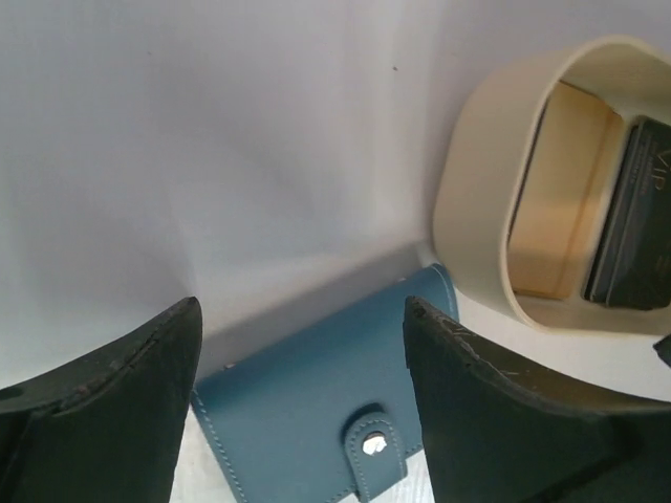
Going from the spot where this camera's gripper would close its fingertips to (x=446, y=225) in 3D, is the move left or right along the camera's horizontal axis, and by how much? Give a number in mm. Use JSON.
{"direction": "right", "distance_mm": 53}

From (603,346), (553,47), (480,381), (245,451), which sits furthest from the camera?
(603,346)

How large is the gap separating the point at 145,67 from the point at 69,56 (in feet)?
0.06

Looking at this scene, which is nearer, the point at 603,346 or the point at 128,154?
the point at 128,154

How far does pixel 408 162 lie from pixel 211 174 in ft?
0.25

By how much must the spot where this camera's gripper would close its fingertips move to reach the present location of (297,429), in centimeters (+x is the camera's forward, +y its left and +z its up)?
(0.7, 0.2, -4.4)

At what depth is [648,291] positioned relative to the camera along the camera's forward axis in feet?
0.80

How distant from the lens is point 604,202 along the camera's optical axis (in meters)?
0.22

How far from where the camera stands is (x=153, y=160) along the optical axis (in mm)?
133

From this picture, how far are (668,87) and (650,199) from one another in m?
0.07

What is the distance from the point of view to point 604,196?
0.22 m

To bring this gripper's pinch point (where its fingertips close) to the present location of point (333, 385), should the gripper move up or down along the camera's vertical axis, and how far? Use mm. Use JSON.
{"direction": "down", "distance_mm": 29}

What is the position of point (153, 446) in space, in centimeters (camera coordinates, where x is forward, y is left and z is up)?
(10.0, 4.2, -4.5)

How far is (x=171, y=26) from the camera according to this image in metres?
0.13

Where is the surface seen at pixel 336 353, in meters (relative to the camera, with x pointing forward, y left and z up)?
(0.159, 0.000, -0.036)

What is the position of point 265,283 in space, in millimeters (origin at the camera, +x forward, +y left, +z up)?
(158, 25, -11)

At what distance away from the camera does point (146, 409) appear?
9.6 centimetres

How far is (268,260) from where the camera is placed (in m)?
0.16

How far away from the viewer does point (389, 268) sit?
180 mm

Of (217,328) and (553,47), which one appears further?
(553,47)

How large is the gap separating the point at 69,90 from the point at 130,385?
8.5cm

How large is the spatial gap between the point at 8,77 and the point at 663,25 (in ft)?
0.88

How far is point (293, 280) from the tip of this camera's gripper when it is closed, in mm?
16

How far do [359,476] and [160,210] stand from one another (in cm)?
12.0

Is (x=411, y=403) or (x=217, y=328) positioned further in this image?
(x=411, y=403)

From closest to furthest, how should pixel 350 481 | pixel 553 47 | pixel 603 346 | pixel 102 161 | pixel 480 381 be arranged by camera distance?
pixel 480 381 → pixel 102 161 → pixel 350 481 → pixel 553 47 → pixel 603 346

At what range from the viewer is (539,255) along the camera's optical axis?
0.20m
